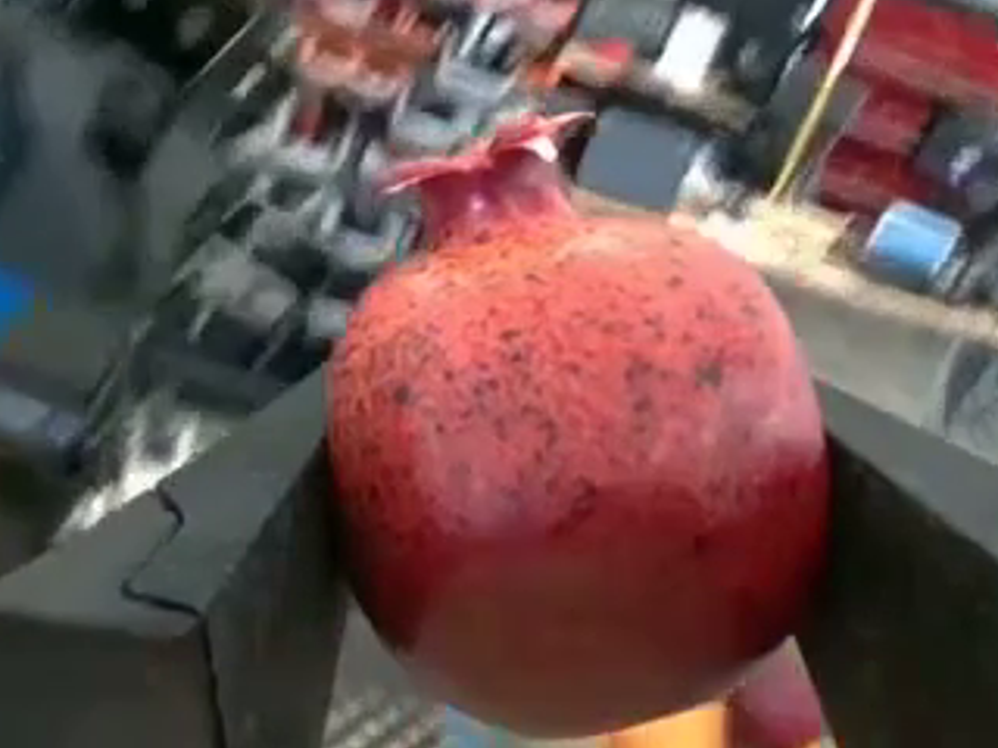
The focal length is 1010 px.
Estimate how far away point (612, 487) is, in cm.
7.6
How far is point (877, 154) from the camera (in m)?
5.046
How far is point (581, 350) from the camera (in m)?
0.079
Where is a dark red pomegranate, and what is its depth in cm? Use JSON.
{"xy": [581, 444], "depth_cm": 7.6}
